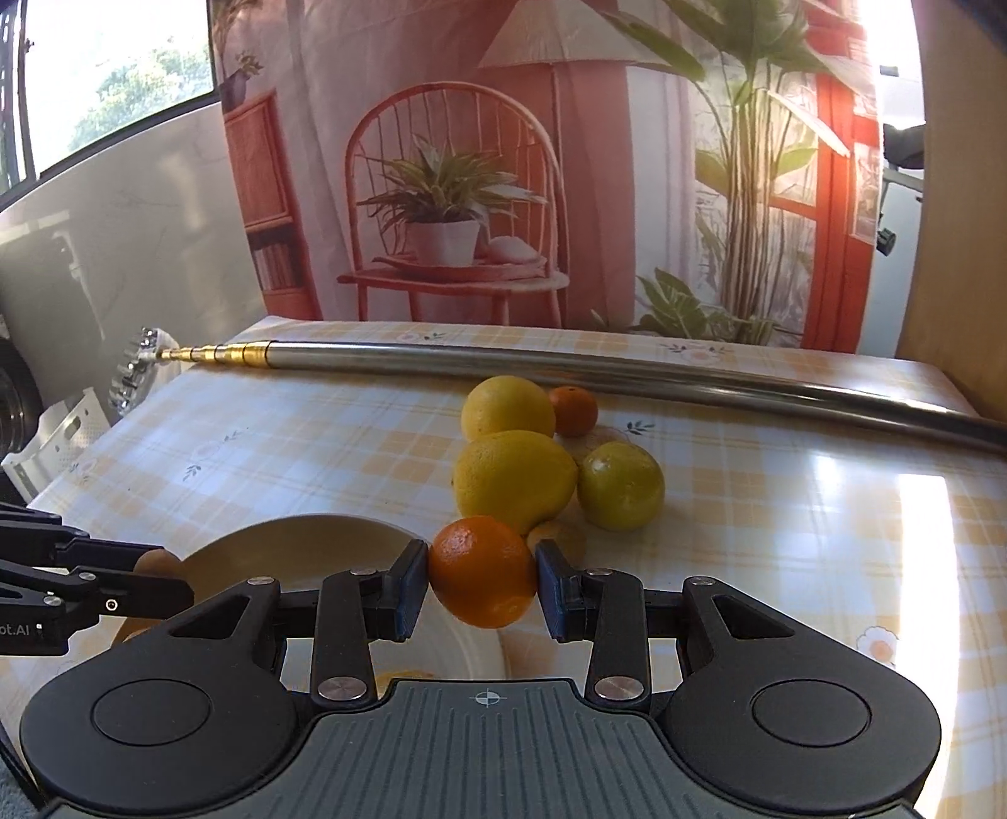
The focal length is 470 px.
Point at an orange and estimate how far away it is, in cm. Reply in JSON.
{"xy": [482, 572], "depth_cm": 12.0}
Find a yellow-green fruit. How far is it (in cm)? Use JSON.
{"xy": [620, 486], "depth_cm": 23.8}
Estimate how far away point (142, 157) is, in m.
0.89
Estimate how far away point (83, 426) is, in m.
0.94
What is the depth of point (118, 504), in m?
0.32
